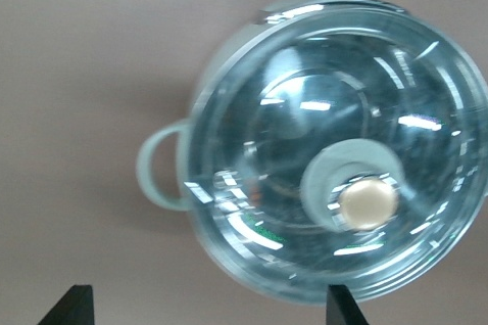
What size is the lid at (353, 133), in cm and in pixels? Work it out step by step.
Physical size ≈ 24.3 cm
Edges: (237, 279), (436, 30)
Size in the image = √((436 - 237)² + (279 - 30)²) = 319 px
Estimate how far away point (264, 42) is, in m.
0.283
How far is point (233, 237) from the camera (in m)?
0.325
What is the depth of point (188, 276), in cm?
47.7
